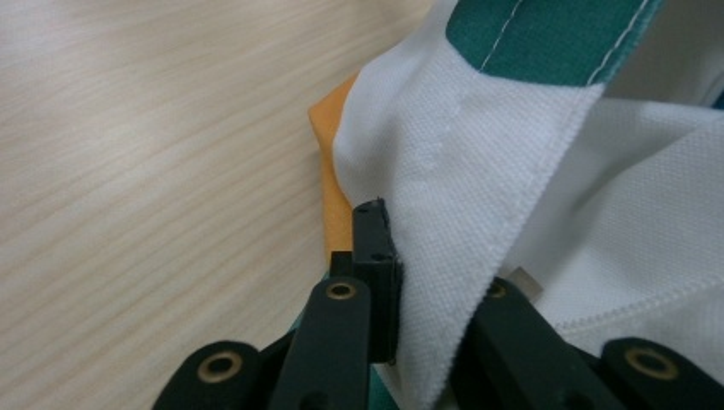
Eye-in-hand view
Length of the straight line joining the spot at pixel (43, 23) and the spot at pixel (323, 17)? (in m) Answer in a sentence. Between the spot at pixel (43, 23) and the spot at pixel (323, 17), the distance is 0.174 m.
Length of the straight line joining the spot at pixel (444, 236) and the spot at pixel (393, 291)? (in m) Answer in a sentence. Between the spot at pixel (444, 236) and the spot at pixel (393, 291), the distance is 0.017 m.
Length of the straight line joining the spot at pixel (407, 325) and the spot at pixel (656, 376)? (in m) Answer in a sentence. Between the spot at pixel (407, 325) and the spot at pixel (656, 376), the distance is 0.043 m.
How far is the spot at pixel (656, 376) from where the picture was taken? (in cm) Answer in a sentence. In camera coordinates, the spot at pixel (656, 376) has a depth of 5.4 cm.
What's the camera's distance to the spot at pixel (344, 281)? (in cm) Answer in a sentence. Seen from the camera, the spot at pixel (344, 281) lies at a depth of 7.4 cm.
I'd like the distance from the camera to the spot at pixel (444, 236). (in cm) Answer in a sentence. The camera sees the spot at pixel (444, 236) at a depth of 7.9 cm.
